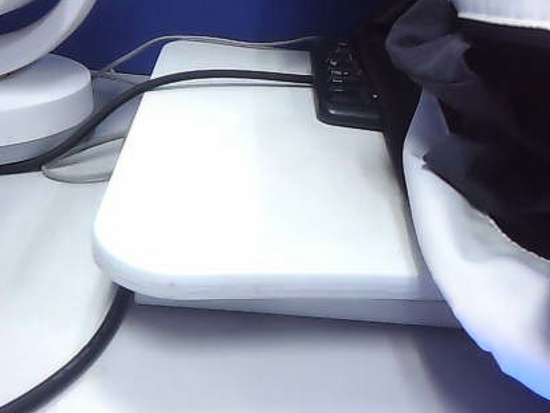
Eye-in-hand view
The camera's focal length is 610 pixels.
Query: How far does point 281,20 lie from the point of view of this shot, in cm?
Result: 71.7
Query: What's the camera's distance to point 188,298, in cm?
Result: 30.4
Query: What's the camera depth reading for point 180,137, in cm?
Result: 44.6
